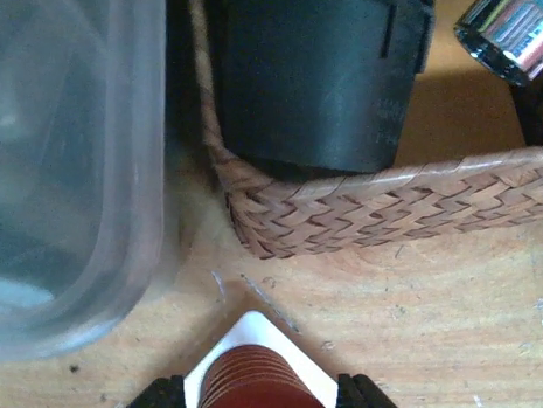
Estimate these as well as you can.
Operator: What is the direct line distance between pixel (275, 346) and pixel (279, 174) in mm? Digits only.
Robot: 81
Operator: nearer the camera? pixel (540, 16) or pixel (275, 346)
Robot: pixel (540, 16)
Operator: the depth at pixel (192, 168) in mm? Digits only.
Robot: 201
Operator: what is distance between pixel (347, 216) and pixel (192, 168)
Give it in mm. Digits only.
Robot: 90
